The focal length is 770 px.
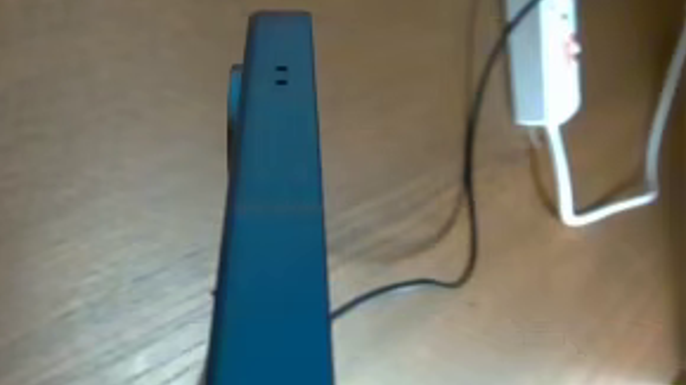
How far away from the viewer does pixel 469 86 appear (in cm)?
50.2

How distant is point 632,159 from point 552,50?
0.850ft

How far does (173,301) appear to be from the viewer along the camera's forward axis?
1.045 feet

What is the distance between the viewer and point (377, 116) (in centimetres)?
42.4

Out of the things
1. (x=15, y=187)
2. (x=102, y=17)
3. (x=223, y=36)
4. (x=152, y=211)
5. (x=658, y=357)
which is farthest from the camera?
(x=658, y=357)

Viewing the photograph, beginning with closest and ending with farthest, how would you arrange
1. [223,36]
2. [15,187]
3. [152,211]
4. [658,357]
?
[15,187] < [152,211] < [223,36] < [658,357]

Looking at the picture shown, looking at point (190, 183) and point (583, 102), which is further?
point (583, 102)

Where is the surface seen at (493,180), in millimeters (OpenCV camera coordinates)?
(101, -8, 534)

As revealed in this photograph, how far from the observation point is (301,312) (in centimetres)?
8.7

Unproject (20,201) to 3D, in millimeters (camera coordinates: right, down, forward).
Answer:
(-113, 3, 262)

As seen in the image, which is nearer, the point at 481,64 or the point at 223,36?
the point at 223,36

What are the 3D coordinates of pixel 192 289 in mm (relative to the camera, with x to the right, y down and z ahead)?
(-65, 42, 327)

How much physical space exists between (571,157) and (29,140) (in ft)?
1.550

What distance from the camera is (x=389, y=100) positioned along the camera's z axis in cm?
43.2

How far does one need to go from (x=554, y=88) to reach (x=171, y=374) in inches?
13.66

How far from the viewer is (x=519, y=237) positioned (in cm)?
57.4

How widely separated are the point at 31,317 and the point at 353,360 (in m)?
0.199

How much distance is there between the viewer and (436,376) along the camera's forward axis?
1.615 feet

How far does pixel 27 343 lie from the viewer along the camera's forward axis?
0.266m

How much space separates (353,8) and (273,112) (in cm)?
29.5

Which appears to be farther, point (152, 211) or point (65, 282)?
point (152, 211)

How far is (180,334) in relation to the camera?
322 mm

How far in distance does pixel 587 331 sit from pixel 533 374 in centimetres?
11.0
